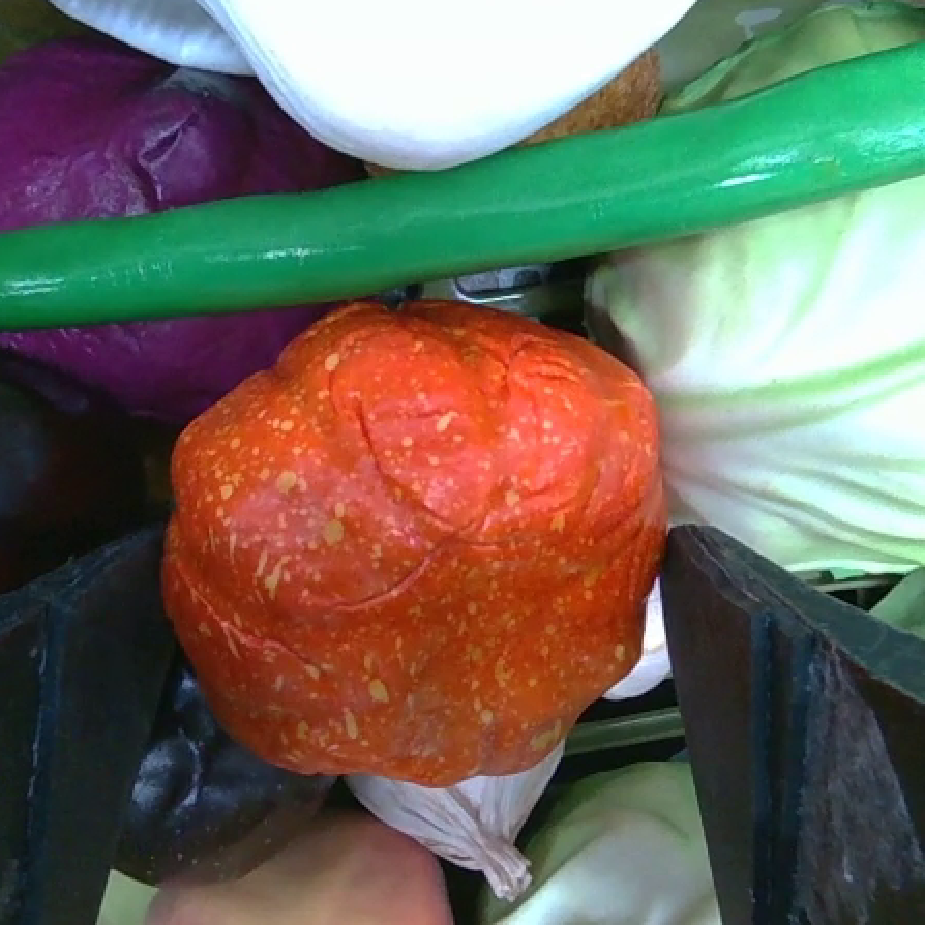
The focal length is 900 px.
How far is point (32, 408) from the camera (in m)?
0.124
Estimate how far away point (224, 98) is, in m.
0.132
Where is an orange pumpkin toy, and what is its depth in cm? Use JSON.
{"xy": [421, 514], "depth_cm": 10.7}
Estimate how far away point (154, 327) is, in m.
0.135
